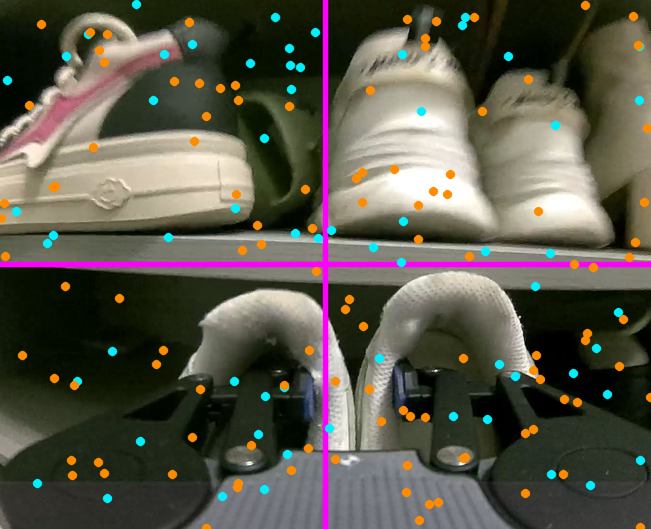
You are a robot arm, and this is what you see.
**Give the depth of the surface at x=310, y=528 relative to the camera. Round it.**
Maybe 4 centimeters.

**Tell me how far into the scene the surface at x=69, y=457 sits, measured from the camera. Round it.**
5 centimeters from the camera.

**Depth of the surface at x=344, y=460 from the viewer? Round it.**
The depth is 6 centimeters.

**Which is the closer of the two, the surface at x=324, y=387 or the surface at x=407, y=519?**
the surface at x=407, y=519

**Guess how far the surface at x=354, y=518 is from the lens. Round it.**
Maybe 4 centimeters.

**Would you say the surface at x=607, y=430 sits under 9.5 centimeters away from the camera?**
yes

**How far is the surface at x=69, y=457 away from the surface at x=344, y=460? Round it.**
6 centimeters or so.

